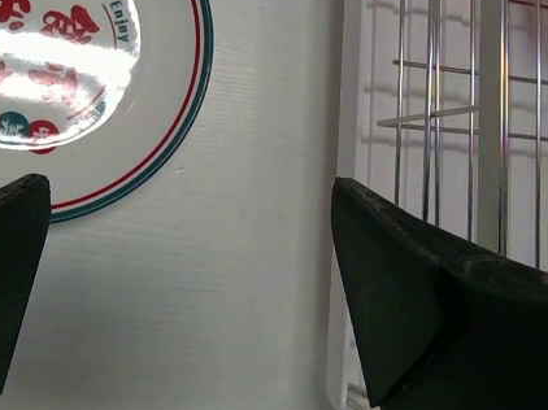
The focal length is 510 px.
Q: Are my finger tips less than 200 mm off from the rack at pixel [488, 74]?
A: Yes.
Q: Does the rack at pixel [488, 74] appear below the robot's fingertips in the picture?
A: No.
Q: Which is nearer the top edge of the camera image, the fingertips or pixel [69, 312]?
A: The fingertips.
